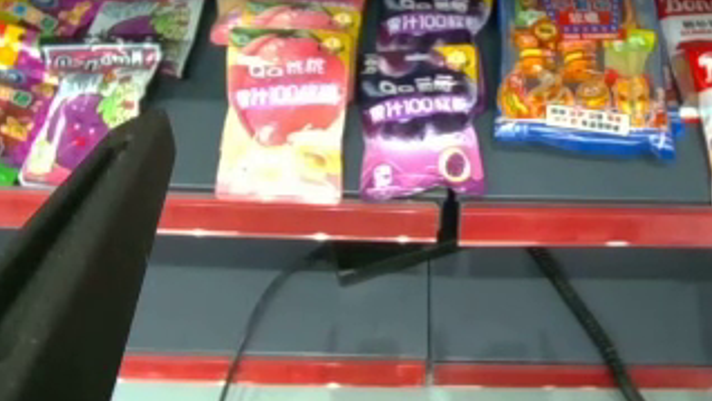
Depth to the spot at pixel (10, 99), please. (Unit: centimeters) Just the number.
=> 68.3
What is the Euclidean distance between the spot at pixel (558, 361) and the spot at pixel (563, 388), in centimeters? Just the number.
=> 10.1
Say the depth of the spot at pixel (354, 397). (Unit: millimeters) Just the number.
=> 1055
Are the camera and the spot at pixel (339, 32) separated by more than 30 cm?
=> Yes
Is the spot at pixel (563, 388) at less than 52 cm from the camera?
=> No
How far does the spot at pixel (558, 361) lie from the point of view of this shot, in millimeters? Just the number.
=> 973
